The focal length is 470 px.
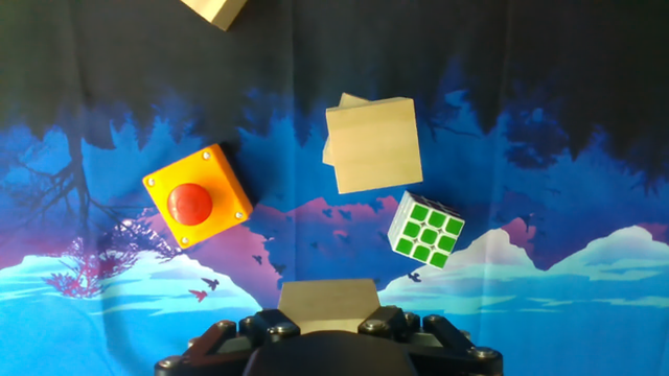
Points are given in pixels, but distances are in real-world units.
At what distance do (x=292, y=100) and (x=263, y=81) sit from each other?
0.034 metres

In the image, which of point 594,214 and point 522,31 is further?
point 594,214

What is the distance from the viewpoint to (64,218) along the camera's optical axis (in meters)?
0.514

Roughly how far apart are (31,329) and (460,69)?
55.5cm

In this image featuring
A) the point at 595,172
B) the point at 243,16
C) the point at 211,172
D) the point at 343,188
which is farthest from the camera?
the point at 595,172

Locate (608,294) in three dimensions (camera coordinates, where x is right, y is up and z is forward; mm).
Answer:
(306, -125, 535)

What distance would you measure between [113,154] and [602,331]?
57.8cm

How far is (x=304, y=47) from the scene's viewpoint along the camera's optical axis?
481 millimetres

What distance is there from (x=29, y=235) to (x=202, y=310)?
0.203 meters

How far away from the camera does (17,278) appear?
1.726ft

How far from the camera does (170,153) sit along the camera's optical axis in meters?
0.501

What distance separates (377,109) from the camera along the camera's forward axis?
0.321m

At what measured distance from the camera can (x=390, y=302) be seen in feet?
1.758

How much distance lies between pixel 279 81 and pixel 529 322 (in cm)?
38.7

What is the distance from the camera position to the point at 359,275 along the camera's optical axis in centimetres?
53.1

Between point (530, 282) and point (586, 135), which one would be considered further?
point (530, 282)

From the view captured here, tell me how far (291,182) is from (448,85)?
7.66 inches

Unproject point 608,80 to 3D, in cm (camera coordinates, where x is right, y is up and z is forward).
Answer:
(28.0, 10.6, 48.9)

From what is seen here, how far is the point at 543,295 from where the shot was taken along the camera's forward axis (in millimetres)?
535

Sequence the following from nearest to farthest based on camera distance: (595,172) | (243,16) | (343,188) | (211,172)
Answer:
(343,188) → (211,172) → (243,16) → (595,172)

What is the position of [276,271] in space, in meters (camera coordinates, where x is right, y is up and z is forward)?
(-0.068, -0.098, 0.528)

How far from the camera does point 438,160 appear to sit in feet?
1.656
